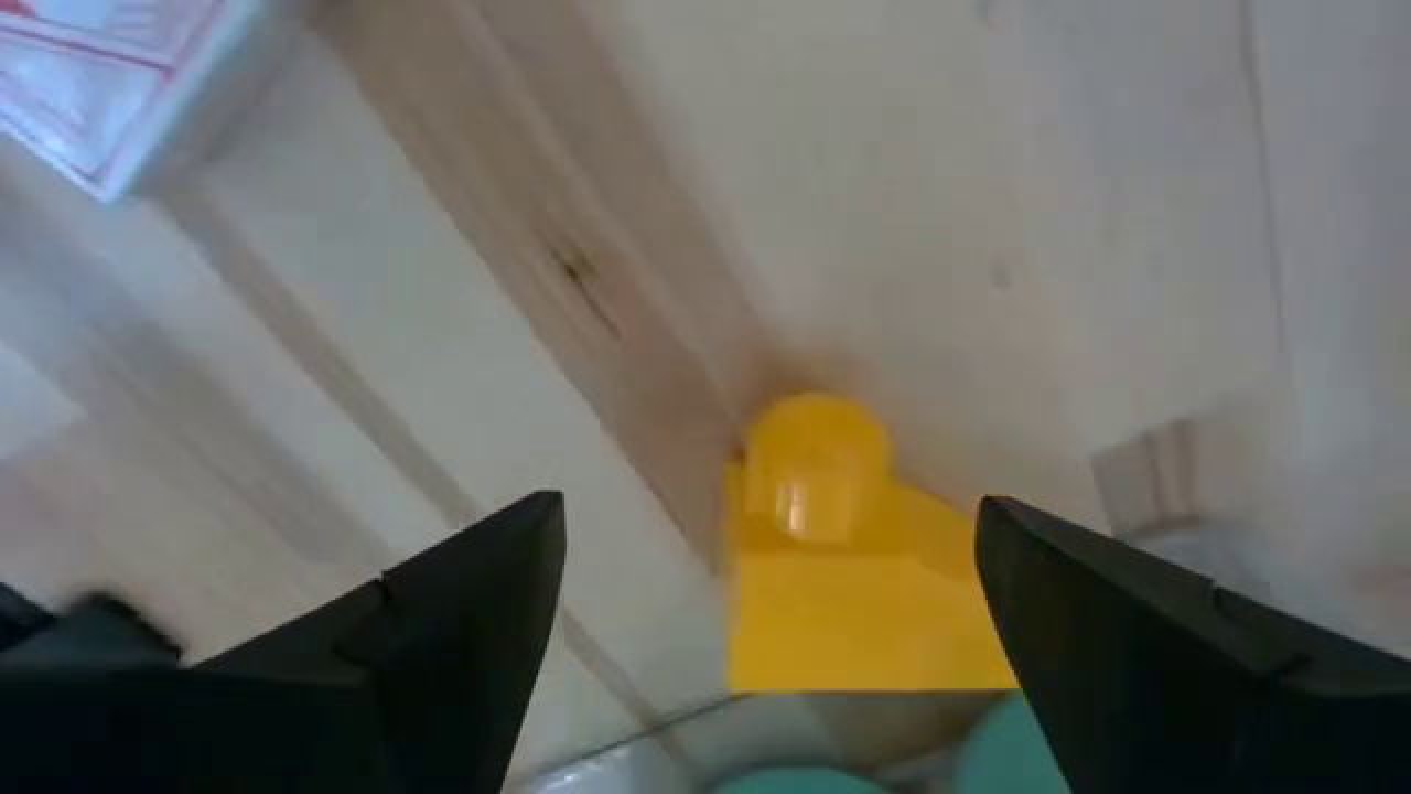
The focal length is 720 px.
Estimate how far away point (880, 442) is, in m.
0.14
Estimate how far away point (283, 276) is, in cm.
13.3
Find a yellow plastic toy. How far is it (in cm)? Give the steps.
Pixel: (860, 614)
Opposite edges: (869, 414), (873, 688)
Apparent size = sqrt((873 - 869)**2 + (688 - 414)**2) = 274 px
Actual size ~ 5.7 cm
Depth = focal length * actual size / apparent size = 720 * 5.7 / 274 = 15.0 cm
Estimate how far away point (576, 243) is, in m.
0.13
